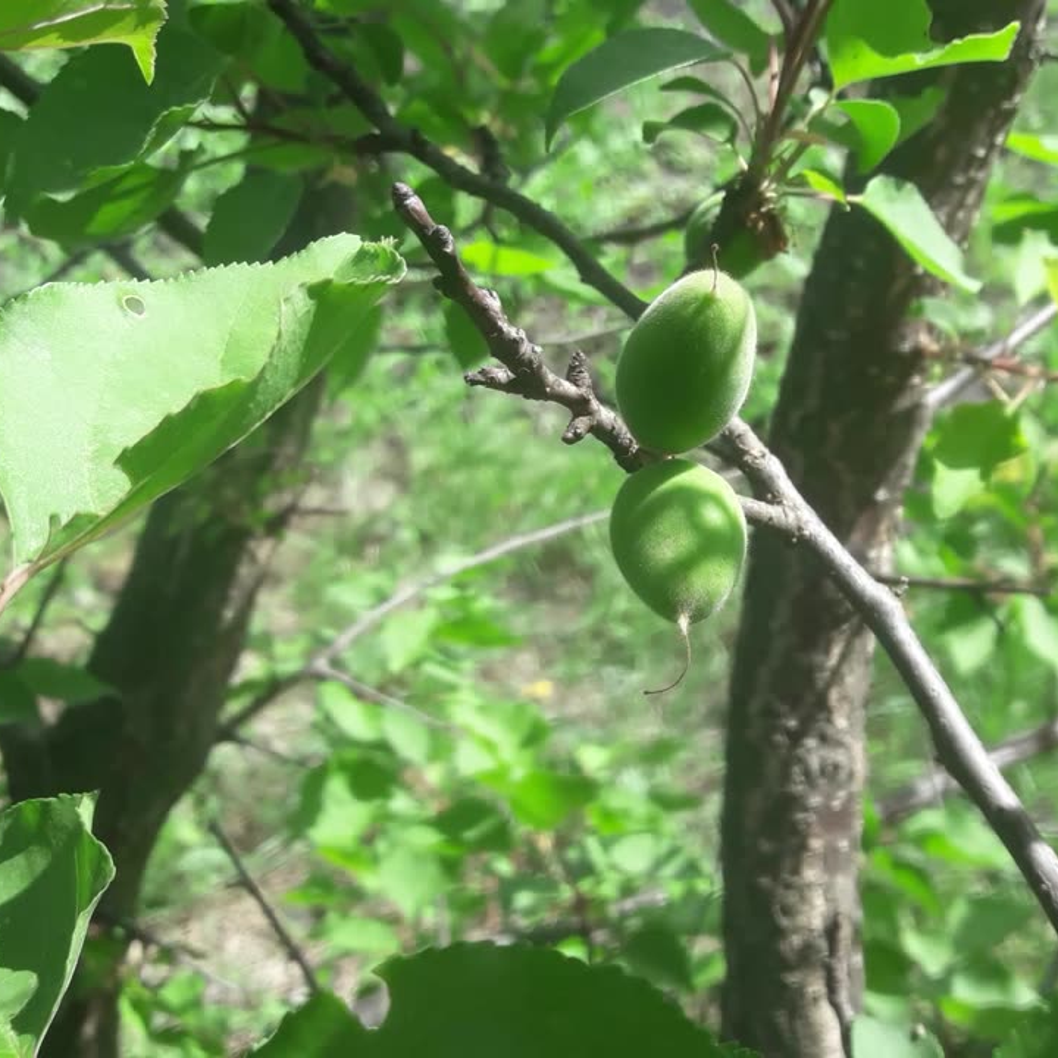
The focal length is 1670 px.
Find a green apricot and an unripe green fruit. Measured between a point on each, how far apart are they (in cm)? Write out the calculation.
Green apricot: pixel (678, 542), depth ~ 24.9 cm
Unripe green fruit: pixel (688, 362), depth ~ 25.6 cm
Gap in the image plane ~ 2.8 cm
Depth gap = 25.6 - 24.9 = 0.7 cm
Distance = sqrt(gap in the image plane**2 + depth gap**2) = sqrt(2.8**2 + 0.7**2) = 2.9 cm
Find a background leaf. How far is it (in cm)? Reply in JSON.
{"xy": [152, 379], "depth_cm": 23.7}
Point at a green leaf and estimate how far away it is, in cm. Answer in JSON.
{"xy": [500, 1011], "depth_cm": 23.4}
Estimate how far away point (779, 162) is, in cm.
33.2
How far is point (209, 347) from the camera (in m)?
0.235
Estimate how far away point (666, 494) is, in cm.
25.0
